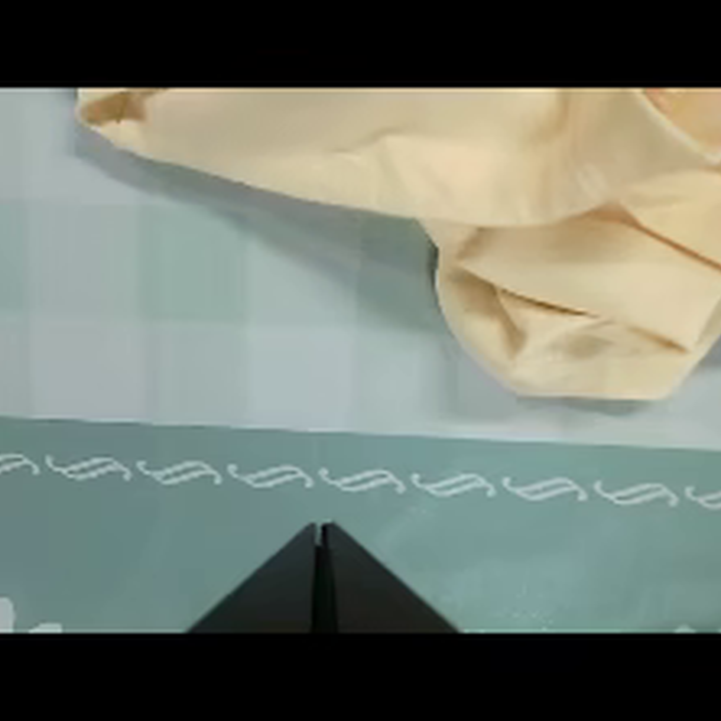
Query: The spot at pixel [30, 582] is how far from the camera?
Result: Roughly 0.301 meters.
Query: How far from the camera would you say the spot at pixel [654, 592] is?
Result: Roughly 0.317 meters.
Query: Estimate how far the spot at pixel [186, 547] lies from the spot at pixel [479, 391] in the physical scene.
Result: Roughly 0.134 meters.
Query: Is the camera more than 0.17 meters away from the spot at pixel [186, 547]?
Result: Yep.
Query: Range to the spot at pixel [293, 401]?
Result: Roughly 0.293 meters.
